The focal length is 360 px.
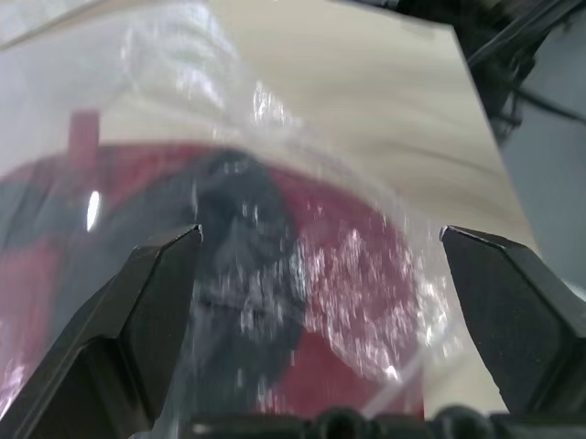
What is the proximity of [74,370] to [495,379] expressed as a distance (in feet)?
0.27

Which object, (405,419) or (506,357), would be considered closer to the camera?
(405,419)

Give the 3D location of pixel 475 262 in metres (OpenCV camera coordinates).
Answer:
(0.044, 0.010, 0.087)

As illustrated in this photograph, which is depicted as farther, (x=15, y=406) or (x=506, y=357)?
(x=506, y=357)

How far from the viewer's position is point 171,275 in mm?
79

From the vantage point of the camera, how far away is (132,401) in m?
0.07

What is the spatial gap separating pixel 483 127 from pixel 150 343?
0.41 m

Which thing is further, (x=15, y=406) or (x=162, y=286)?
(x=162, y=286)

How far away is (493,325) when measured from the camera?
0.08 m

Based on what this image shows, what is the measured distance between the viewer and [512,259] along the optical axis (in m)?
0.07

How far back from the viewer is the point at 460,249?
9.5 cm

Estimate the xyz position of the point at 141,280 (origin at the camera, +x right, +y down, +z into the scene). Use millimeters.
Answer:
(-29, 11, 69)

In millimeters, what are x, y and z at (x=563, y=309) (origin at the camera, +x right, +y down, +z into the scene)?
(48, 16, 63)

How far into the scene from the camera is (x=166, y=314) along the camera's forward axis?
0.248 ft

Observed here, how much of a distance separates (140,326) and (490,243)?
7.7 centimetres

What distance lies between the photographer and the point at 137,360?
0.209ft

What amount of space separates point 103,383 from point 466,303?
8.2 cm

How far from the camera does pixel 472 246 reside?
90 millimetres

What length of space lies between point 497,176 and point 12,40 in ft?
1.50

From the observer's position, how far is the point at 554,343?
0.204ft

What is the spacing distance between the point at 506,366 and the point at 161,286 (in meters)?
0.07
